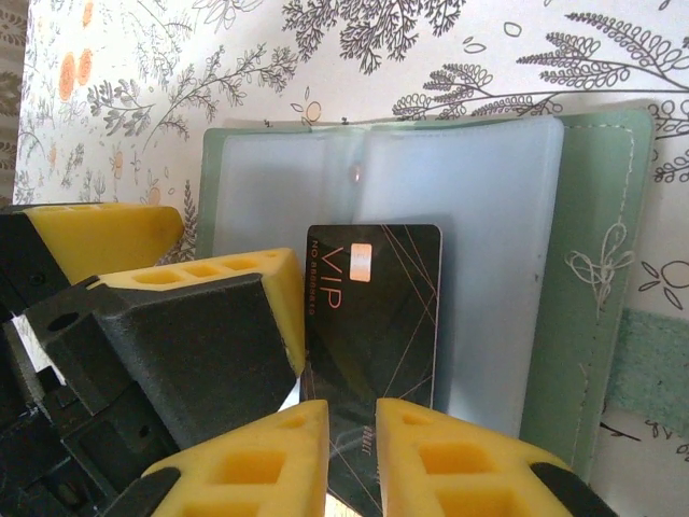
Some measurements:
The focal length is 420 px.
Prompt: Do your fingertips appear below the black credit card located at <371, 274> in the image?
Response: Yes

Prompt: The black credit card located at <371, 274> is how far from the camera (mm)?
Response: 112 millimetres

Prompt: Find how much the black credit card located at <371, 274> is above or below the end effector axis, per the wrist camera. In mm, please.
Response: Up: 20 millimetres

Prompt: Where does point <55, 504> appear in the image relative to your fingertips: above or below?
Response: Below

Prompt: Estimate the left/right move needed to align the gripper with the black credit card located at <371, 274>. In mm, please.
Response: Right: 5 millimetres

